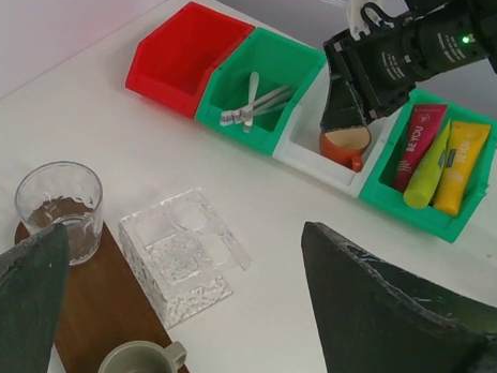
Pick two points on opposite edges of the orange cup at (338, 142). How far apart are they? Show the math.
Actual size ≈ 5.9 cm
Opposite edges: (319, 137), (364, 150)
Size in pixels = √((364 - 319)² + (150 - 137)²) = 47 px
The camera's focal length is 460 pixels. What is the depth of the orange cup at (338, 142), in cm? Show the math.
Depth = focal length · actual size / size in pixels = 460 · 5.9 / 47 = 57.7 cm
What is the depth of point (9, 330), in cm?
10.0
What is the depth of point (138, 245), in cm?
54.7
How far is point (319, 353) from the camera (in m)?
0.48
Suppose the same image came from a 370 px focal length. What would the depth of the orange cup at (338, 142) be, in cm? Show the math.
Depth = focal length · actual size / size in pixels = 370 · 5.9 / 47 = 46.4 cm
